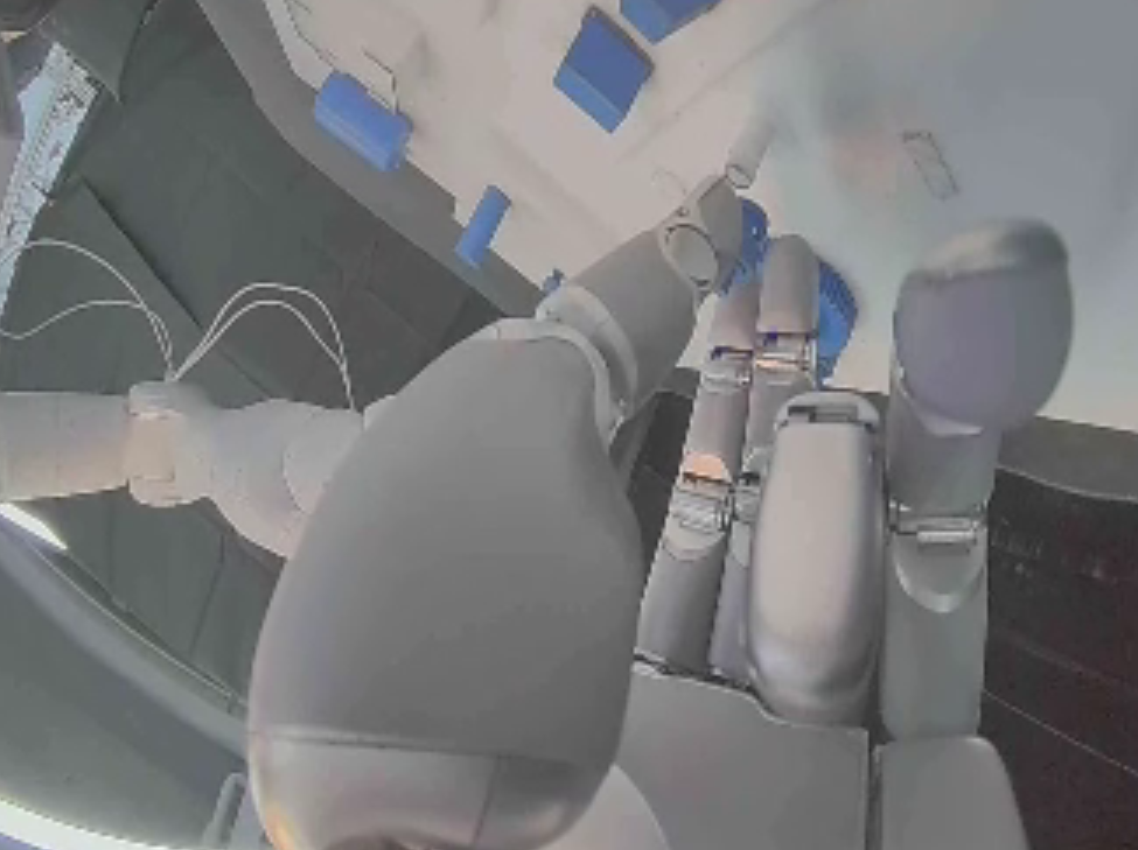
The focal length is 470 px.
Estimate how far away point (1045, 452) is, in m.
0.164
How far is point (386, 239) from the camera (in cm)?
120.8
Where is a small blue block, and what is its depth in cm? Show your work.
Location: (600, 71)
Endpoints: (571, 49), (635, 92)
Size in pixels = √((635 - 571)² + (92 - 49)²) = 77 px
Physical size ≈ 2.0 cm
Distance from the camera = focal length · physical size / size in pixels = 470 · 2.0 / 77 = 12.2 cm
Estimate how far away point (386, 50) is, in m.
0.177
